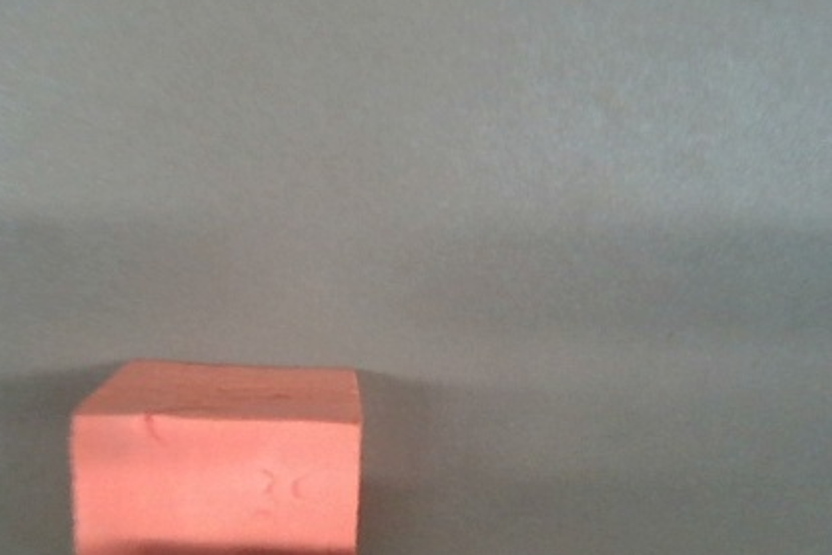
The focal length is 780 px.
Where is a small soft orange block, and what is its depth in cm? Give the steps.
Location: (214, 474)
Endpoints: (75, 518), (356, 522)
Span in pixels = sqrt((356 - 75)^2 + (522 - 518)^2) = 281 px
Physical span: about 5.8 cm
Depth = focal length * physical span / span in pixels = 780 * 5.8 / 281 = 16.1 cm
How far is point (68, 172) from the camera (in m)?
0.202
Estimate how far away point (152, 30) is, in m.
0.197
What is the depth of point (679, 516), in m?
0.225
